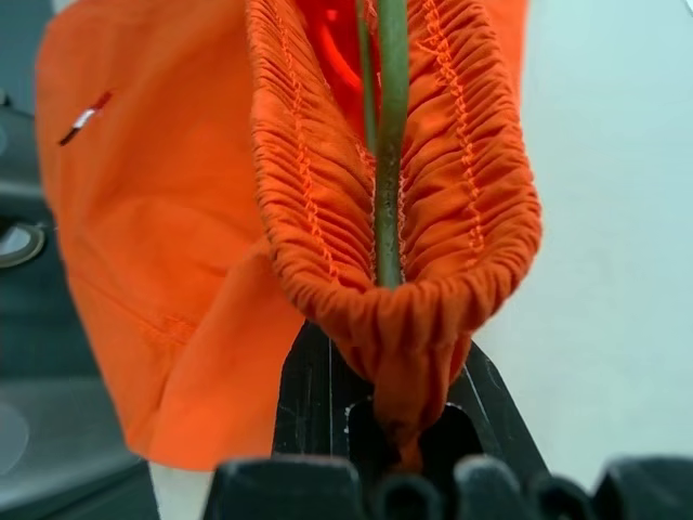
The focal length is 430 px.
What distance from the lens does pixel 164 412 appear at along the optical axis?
0.573 ft

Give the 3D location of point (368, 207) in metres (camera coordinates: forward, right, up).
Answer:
(0.083, 0.005, 0.010)

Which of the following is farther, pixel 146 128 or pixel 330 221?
pixel 146 128

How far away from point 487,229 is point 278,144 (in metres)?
0.039

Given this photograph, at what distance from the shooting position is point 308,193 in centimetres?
7.5

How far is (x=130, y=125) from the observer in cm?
20.2

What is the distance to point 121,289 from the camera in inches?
7.69

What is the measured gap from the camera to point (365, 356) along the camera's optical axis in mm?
60

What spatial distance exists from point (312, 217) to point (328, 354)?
2.3 cm

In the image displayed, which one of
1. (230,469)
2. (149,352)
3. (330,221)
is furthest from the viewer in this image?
(149,352)

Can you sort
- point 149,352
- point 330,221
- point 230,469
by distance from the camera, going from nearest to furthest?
point 230,469, point 330,221, point 149,352

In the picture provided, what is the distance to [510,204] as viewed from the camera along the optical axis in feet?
0.215

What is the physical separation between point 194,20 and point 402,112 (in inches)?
6.21

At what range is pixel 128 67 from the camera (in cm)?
20.1

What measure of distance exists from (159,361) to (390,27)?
0.165 meters

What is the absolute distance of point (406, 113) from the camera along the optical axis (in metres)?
0.080

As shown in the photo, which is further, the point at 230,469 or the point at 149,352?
the point at 149,352

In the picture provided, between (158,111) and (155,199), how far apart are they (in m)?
0.042

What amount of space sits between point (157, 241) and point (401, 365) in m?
0.170

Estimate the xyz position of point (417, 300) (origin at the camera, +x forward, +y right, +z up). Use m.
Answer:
(0.056, 0.010, -0.006)

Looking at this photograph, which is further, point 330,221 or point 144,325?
point 144,325

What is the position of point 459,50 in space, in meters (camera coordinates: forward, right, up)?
(0.082, 0.023, 0.040)

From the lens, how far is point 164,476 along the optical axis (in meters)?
0.174
